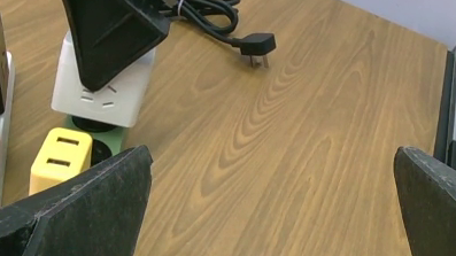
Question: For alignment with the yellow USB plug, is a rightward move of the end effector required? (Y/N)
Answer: N

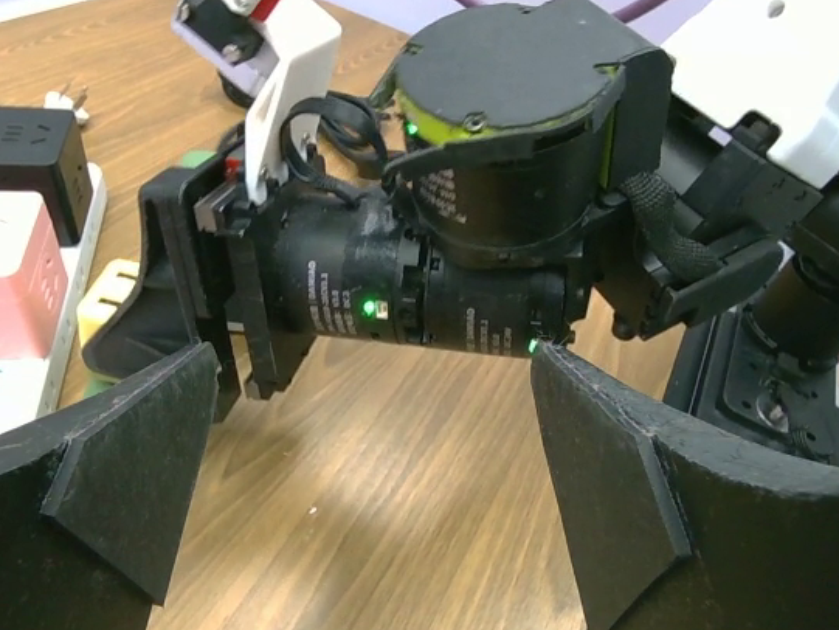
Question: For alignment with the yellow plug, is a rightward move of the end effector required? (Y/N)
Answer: N

